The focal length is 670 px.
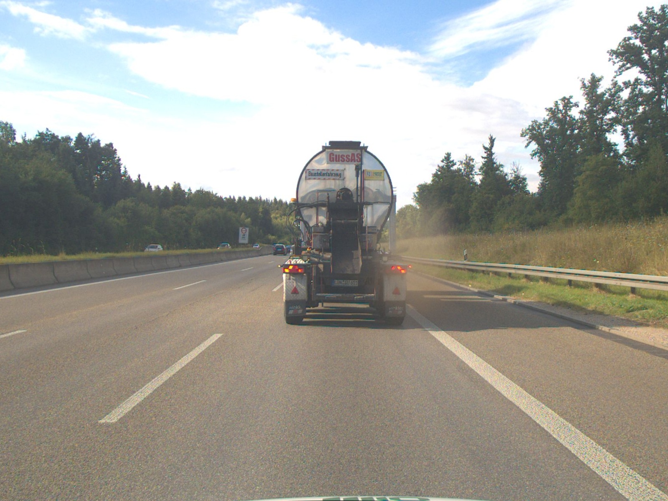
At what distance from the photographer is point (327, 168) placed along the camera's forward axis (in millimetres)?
13750

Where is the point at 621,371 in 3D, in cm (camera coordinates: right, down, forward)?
(367, 147, 860)

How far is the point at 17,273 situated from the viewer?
2245 cm

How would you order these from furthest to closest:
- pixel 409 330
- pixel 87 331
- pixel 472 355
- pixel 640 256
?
1. pixel 640 256
2. pixel 409 330
3. pixel 87 331
4. pixel 472 355

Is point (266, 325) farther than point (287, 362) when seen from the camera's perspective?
Yes

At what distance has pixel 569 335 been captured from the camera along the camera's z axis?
11987mm

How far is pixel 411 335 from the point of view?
11673 mm

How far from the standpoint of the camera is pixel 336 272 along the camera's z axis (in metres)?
12.9

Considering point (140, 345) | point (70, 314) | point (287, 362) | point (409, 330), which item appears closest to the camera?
point (287, 362)

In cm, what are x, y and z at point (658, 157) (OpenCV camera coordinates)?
(3556, -970, 7351)

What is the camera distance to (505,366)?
8811mm

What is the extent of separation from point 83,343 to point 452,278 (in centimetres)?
2255

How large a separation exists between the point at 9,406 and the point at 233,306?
10908mm

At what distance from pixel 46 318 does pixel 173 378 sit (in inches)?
286

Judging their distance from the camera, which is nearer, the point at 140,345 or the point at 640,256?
the point at 140,345

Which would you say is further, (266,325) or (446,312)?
(446,312)

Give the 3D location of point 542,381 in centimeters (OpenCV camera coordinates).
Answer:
(242, 145, 779)

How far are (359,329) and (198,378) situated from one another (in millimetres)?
5259

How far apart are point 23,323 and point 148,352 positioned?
4.77m

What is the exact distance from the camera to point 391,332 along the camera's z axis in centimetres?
1241

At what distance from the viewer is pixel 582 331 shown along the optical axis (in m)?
12.6

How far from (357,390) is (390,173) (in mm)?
7027

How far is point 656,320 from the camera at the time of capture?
1391 centimetres
